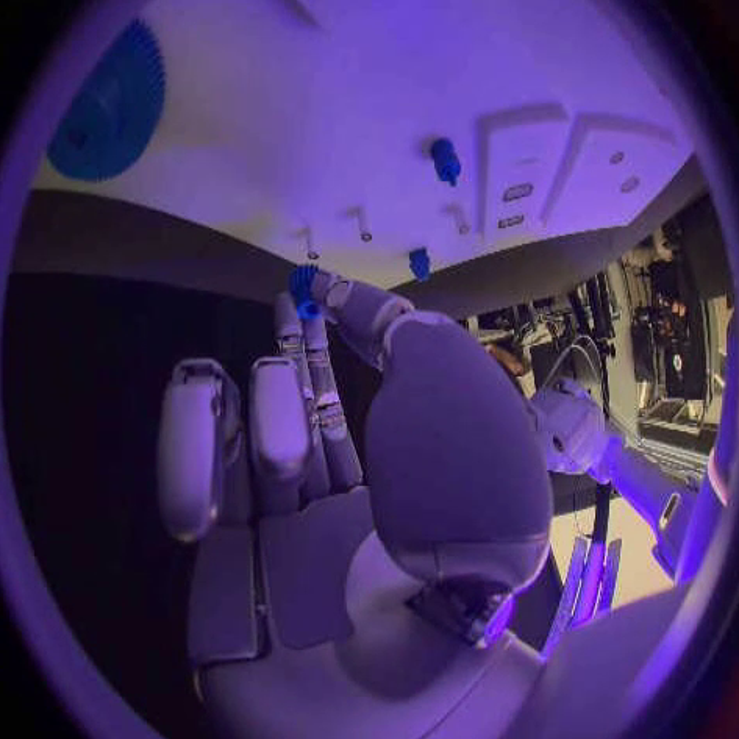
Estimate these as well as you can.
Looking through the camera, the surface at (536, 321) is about 103 cm away.
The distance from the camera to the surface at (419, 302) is 38 cm.
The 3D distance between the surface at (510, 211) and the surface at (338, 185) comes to 14 cm.
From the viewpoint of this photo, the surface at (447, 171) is 9 cm away.
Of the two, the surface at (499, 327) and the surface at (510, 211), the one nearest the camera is the surface at (510, 211).
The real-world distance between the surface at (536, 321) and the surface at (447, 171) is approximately 137 cm.
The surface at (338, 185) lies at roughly 11 cm from the camera.
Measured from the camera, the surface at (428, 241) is 18 cm away.
